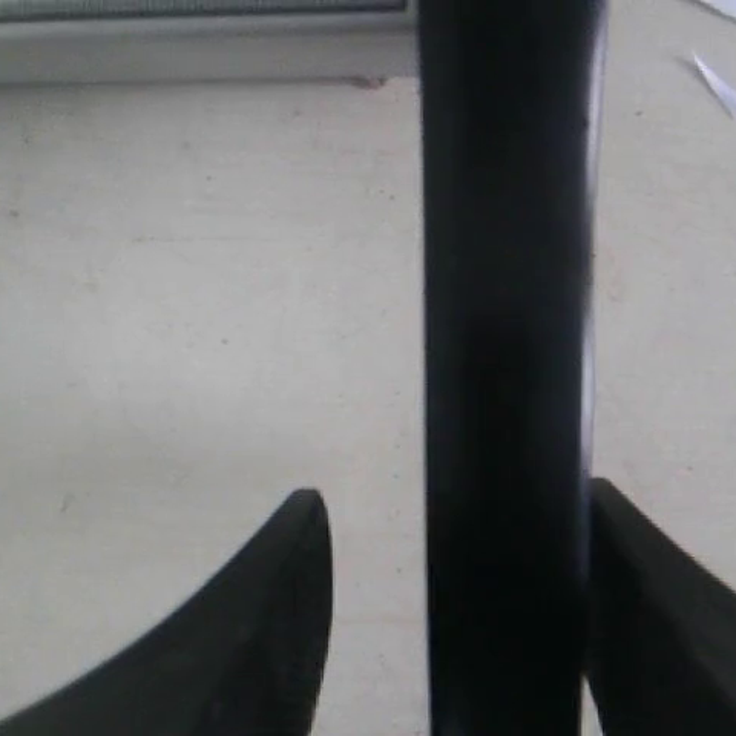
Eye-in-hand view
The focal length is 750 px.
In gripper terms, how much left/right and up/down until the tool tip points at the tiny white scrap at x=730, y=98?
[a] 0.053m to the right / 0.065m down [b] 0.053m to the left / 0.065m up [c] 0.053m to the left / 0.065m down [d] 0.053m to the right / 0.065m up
d

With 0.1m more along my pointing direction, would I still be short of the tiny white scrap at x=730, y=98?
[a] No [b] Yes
a

